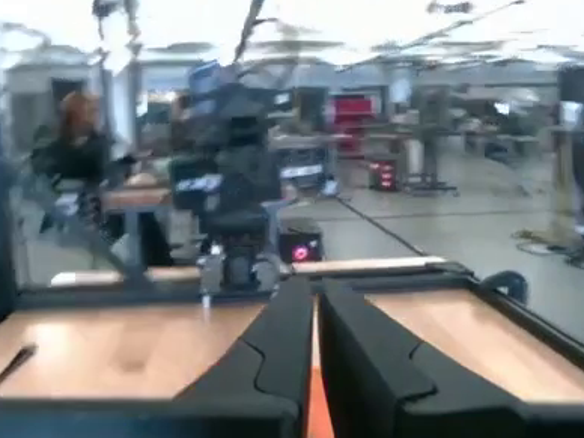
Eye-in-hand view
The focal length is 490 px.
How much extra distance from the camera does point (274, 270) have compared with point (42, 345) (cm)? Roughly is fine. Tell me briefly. Roughly 17 cm farther from the camera.
